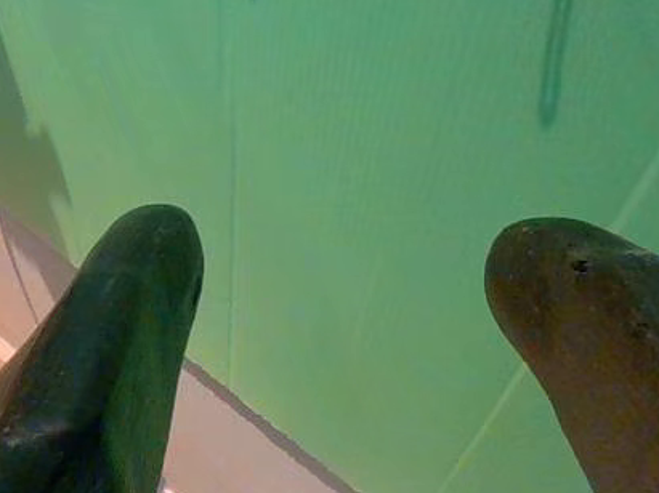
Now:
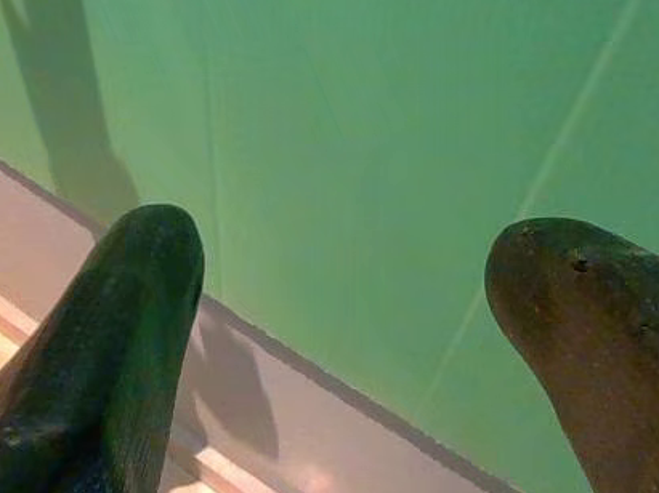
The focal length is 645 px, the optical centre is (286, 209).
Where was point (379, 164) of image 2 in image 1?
[395, 282]
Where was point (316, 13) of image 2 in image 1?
[343, 136]
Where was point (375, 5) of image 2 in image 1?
[401, 137]
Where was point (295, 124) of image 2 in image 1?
[315, 233]
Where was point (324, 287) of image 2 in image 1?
[333, 389]
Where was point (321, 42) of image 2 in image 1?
[346, 163]
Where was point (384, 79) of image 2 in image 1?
[405, 205]
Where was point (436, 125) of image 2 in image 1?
[455, 254]
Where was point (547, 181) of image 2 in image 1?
hidden
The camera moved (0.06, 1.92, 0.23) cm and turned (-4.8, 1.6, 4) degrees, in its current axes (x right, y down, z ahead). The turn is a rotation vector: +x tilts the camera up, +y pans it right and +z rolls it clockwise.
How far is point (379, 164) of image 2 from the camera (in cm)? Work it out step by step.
In image 1: (395, 282)
Lens distortion: small
Corrected for the turn = (395, 282) rotated by (4.8, -1.6, -4) degrees = (379, 220)
Disparity in y = 220 - 164 = 56 px
Pixels from centre = 220 - 209 = 11 px
Depth = (focal length * move down - pixels from centre * move ahead) / disparity = (645 * 1.92 - 11 * 0.23) / 56 = (1238.4 - 2.53) / 56 = 1235.87 / 56 = 22.1 cm
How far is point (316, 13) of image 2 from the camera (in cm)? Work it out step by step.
In image 1: (343, 136)
Lens distortion: small
Corrected for the turn = (343, 136) rotated by (4.8, -1.6, -4) degrees = (318, 78)
Disparity in y = 78 - 13 = 65 px
Pixels from centre = 78 - 209 = -131 px
Depth = (focal length * move down - pixels from centre * move ahead) / disparity = (645 * 1.92 - (-131) * 0.23) / 65 = (1238.4 - (-30.13)) / 65 = 1268.53 / 65 = 19.5 cm
